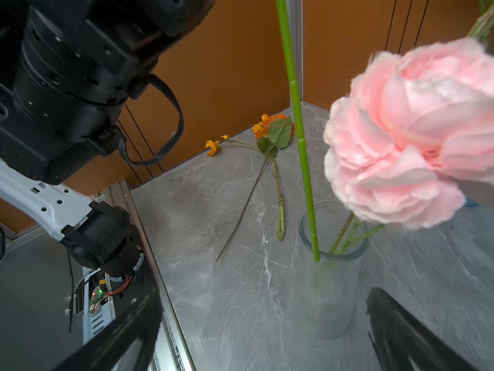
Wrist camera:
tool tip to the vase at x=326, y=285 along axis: 8 cm.
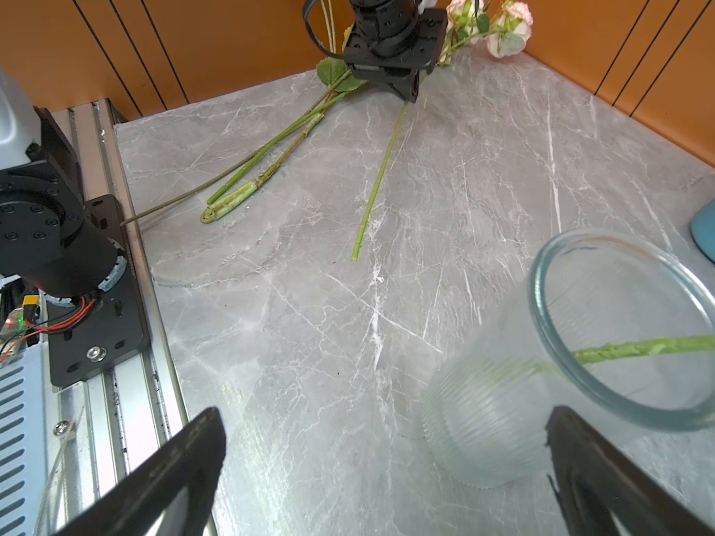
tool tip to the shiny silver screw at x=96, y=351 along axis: 15 cm.
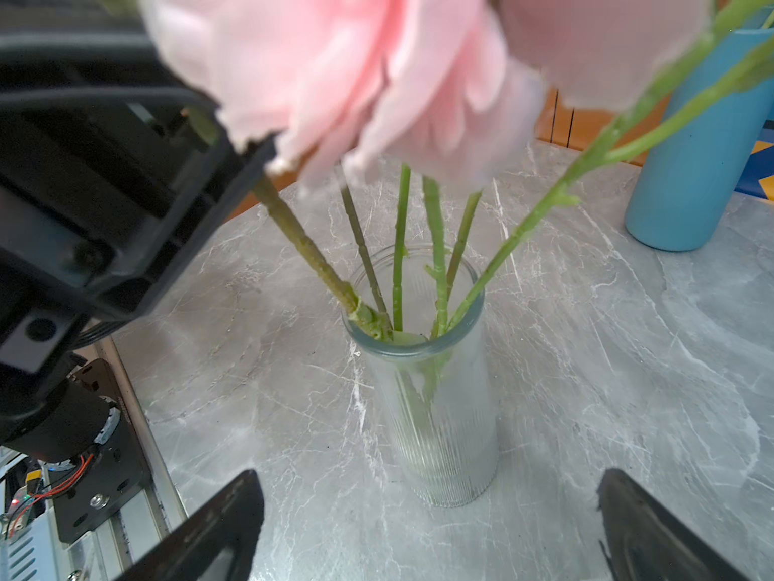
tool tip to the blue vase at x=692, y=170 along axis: 30 cm.
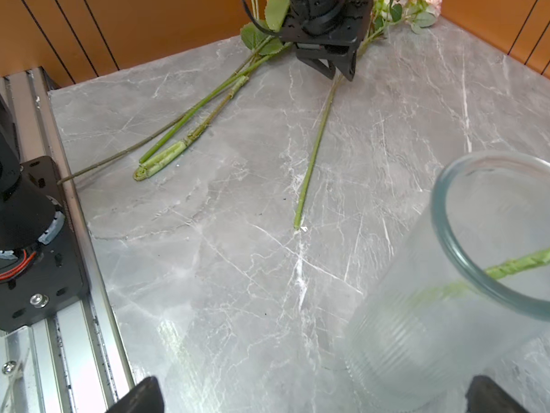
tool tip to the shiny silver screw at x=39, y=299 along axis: 16 cm.
